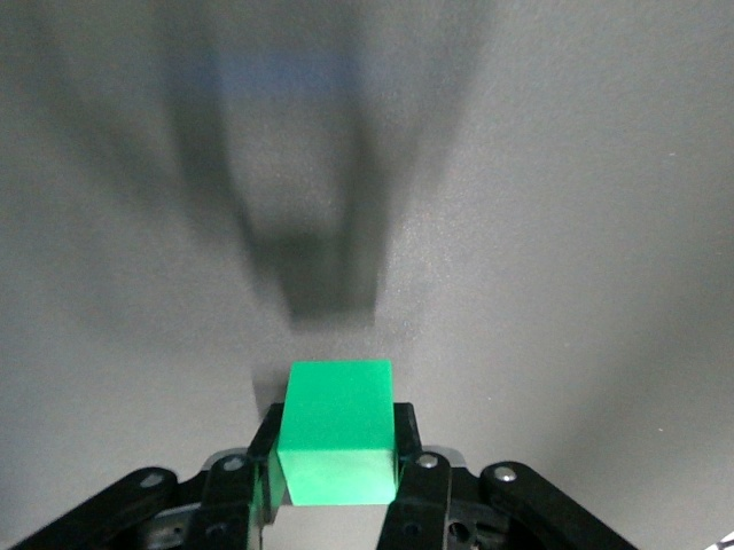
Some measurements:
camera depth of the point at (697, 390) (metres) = 0.23
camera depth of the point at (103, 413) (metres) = 0.22
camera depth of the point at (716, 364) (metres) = 0.22
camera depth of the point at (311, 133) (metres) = 0.14
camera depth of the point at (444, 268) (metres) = 0.17
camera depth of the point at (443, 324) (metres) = 0.19
